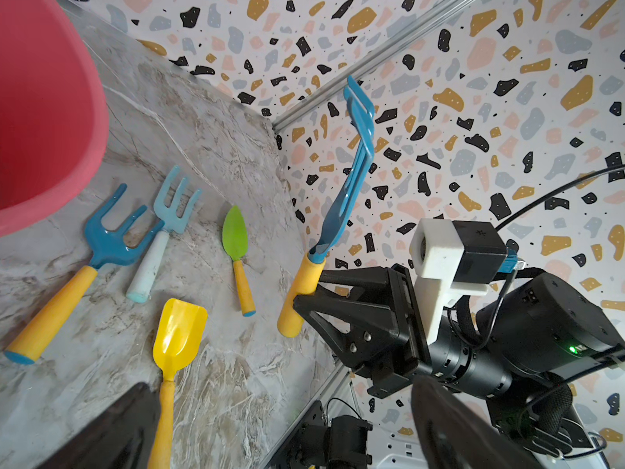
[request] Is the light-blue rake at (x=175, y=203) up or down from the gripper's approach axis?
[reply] down
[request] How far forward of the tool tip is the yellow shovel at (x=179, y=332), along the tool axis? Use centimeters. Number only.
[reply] 21.9
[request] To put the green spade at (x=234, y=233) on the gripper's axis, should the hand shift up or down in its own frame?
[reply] down
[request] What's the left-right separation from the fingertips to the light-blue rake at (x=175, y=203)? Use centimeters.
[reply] left 18.2
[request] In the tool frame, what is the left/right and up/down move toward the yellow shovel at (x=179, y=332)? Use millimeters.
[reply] left 152, then down 187
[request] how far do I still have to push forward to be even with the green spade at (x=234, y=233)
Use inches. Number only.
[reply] 16.4
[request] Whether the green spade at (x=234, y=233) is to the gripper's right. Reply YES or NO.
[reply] NO
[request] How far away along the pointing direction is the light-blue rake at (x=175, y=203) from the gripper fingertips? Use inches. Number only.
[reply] 13.9
